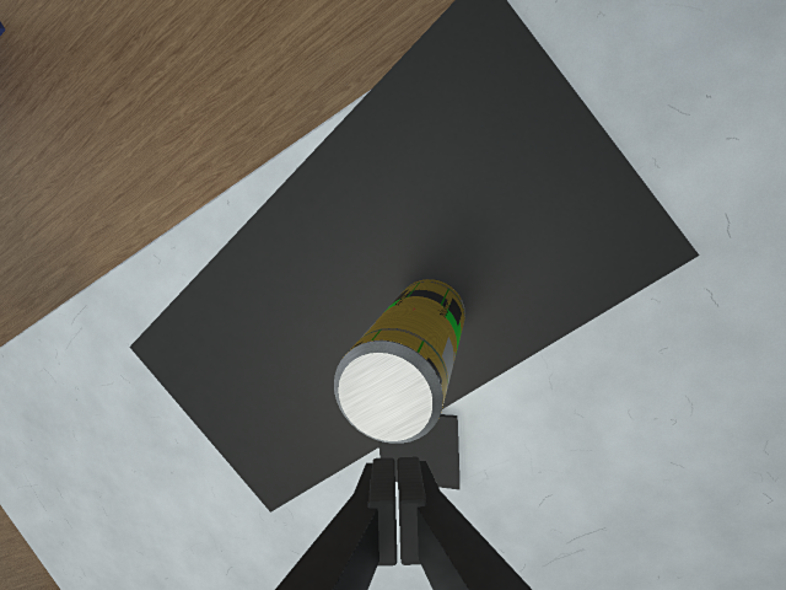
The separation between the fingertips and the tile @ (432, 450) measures 234 mm.
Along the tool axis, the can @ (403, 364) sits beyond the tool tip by 58 mm.
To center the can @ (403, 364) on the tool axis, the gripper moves 4 mm right and 24 mm up.
